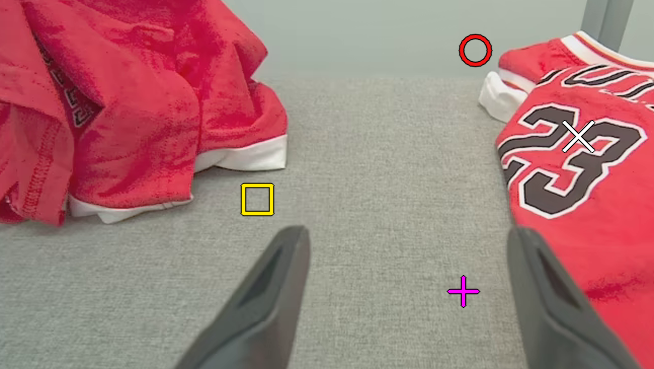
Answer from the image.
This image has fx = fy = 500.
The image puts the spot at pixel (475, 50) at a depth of 74 cm.
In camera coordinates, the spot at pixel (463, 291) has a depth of 23 cm.
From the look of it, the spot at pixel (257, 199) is 30 cm from the camera.
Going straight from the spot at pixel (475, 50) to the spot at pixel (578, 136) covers 50 cm.
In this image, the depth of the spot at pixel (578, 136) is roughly 28 cm.
